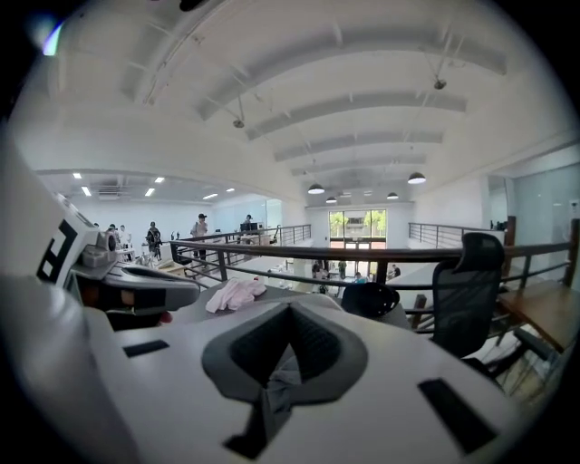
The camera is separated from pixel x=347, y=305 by 609 millimeters.
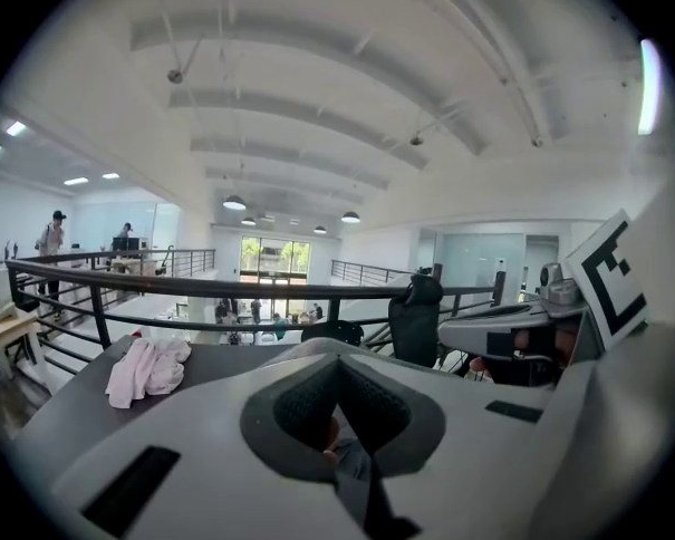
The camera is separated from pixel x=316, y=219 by 6584 millimeters.
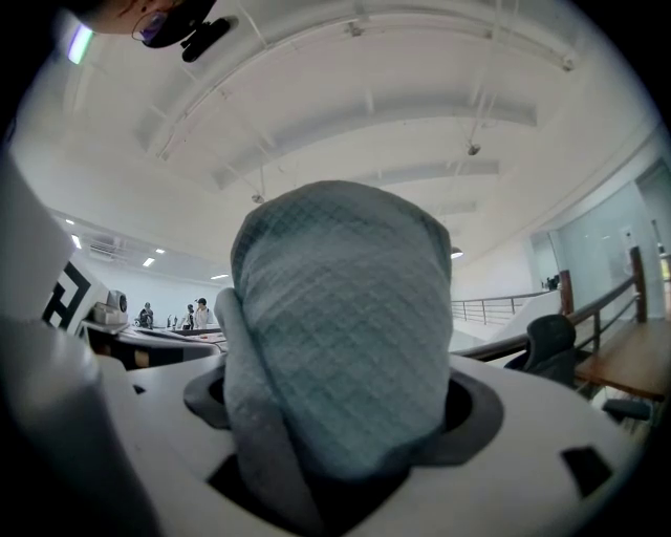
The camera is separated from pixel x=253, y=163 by 2079 millimeters.
